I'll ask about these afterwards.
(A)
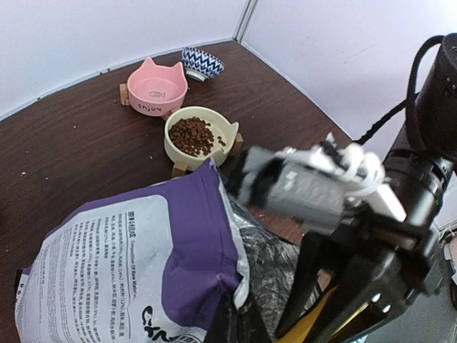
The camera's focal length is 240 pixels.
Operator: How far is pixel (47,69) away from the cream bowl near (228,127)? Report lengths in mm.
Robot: about 442mm
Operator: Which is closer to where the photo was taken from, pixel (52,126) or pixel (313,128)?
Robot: pixel (52,126)
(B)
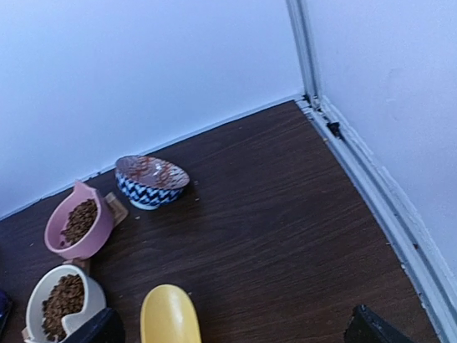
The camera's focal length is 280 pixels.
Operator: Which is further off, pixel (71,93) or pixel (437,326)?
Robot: pixel (71,93)
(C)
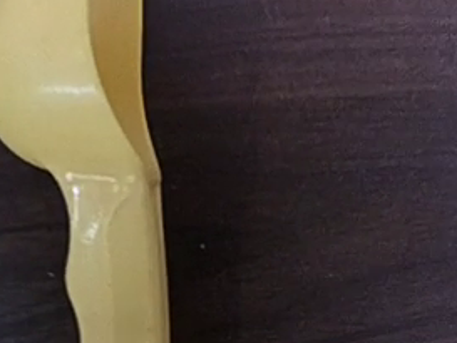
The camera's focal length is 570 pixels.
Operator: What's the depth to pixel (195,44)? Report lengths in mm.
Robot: about 189mm
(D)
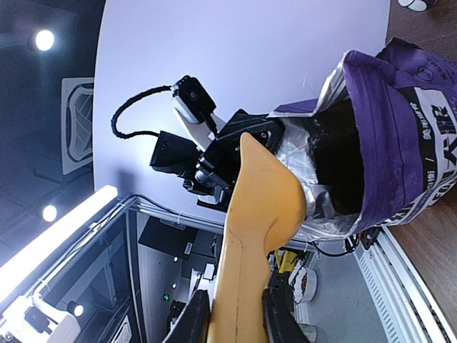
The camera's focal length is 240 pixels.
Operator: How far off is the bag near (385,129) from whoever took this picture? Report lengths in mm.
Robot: about 143mm
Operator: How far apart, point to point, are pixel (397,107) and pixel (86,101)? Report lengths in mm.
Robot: about 2493mm
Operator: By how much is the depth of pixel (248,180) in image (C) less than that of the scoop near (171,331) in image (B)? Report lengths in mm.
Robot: 74mm
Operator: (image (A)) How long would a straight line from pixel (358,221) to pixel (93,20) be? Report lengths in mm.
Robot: about 604mm
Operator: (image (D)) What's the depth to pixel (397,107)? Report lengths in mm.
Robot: about 146mm
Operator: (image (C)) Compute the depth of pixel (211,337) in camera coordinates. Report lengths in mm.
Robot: about 164mm
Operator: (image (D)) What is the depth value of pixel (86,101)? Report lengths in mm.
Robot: about 2006mm
